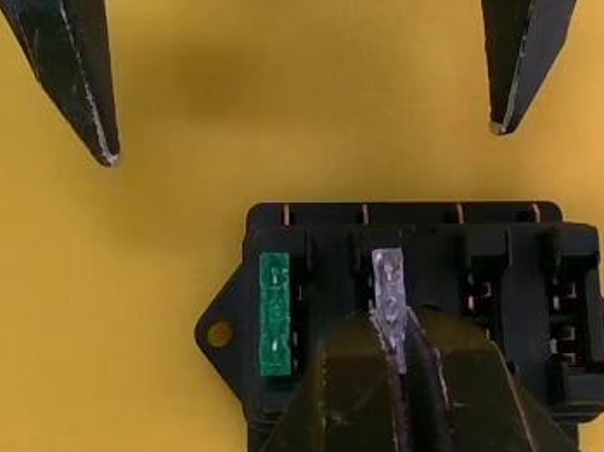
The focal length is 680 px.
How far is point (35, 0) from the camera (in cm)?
9.8
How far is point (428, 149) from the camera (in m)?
0.15
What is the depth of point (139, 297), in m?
0.14
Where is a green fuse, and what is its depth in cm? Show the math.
Location: (276, 357)
Opposite edges: (276, 253), (276, 374)
Size in pixels = 374 - 253 = 121 px
True size ~ 2.0 cm
Distance from the camera = focal length * true size / size in pixels = 680 * 2.0 / 121 = 11.2 cm
